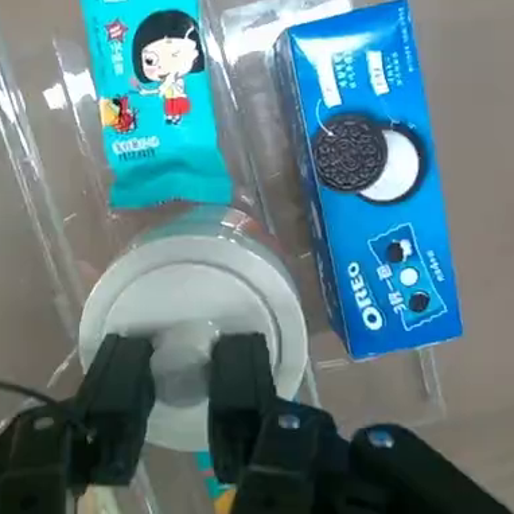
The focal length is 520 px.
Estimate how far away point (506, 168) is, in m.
0.344
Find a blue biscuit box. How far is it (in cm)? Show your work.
Location: (346, 69)
Edges: (338, 16), (404, 348)
Size in pixels = √((404 - 338)² + (348 - 16)²) = 338 px
Actual size ≈ 17.2 cm
Distance = focal length · actual size / size in pixels = 520 · 17.2 / 338 = 26.5 cm
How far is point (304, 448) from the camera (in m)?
0.095
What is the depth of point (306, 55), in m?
0.252
